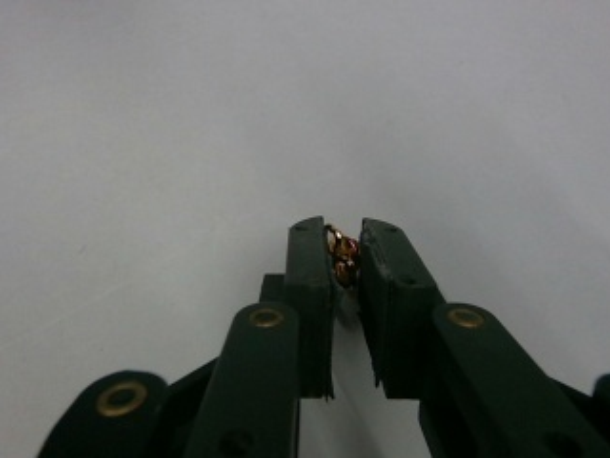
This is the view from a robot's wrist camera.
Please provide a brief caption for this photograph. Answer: Dark gripper grasping a small, shiny copper-coloured object
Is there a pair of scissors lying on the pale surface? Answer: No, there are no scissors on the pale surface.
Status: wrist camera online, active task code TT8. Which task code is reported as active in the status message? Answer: TT8
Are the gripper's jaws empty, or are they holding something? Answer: Holding something
Tell me the distance between the camera and the point at (344, 256). Use a full sentence. Answer: The distance between the lens and the point at (344, 256) is 3.7 in.
Can you estimate how far pixel (395, 268) is from pixel (27, 271)? Tell me briefly. Answer: The distance from pixel (27, 271) to pixel (395, 268) is 4.0 in.
